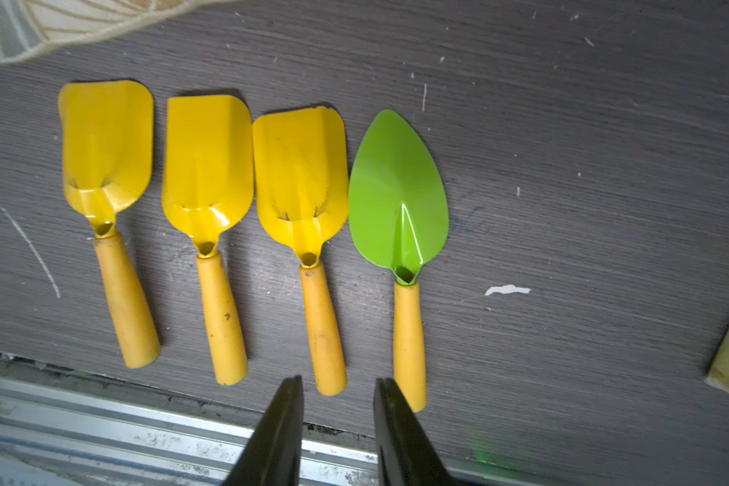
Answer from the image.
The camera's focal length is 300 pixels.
Operator: length the wooden handle seen at column 125, row 294 please
Options: 2.0 centimeters | 9.7 centimeters | 5.8 centimeters | 3.4 centimeters
Robot: 9.7 centimeters
Operator: What's the camera's distance to the green shovel seen at column 397, row 194?
Options: 20.5 centimeters | 33.6 centimeters
Robot: 20.5 centimeters
Operator: How distant is the green shovel seen at column 397, row 194 from the wooden handle seen at column 125, row 294?
Options: 42.4 centimeters | 5.0 centimeters | 10.2 centimeters | 20.8 centimeters
Robot: 20.8 centimeters
Operator: depth from camera for the wooden handle seen at column 125, row 294
Options: 21.8 centimeters | 11.3 centimeters
Robot: 21.8 centimeters
